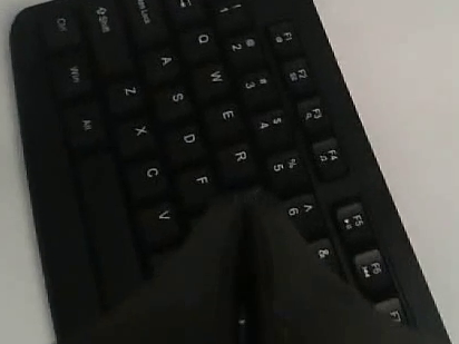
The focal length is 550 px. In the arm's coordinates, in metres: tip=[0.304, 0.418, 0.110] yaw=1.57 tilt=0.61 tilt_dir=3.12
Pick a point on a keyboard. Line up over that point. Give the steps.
Keyboard: at (183, 86)
Where the gripper would land: (231, 257)
Offset right in the picture ≈ -0.022 m
Offset up in the picture ≈ 0.073 m
Picture right, in the arm's axes = (cos(yaw), sin(yaw)) = (cos(1.57), sin(1.57)) = (0.001, 1.000)
Picture up, in the arm's axes = (-sin(yaw), cos(yaw)) = (-1.000, 0.001)
Move = offset right × picture right + offset up × picture up = -0.022 × (0.001, 1.000) + 0.073 × (-1.000, 0.001) = (-0.073, -0.022) m
Target = tip + move = (0.304, 0.418) + (-0.073, -0.022) = (0.231, 0.396) m
Distance to move = √((-0.073)² + (-0.022)²) = 0.076 m
Lined up before moving (within 0.02 m)? 0.076 ≥ 0.02, so no
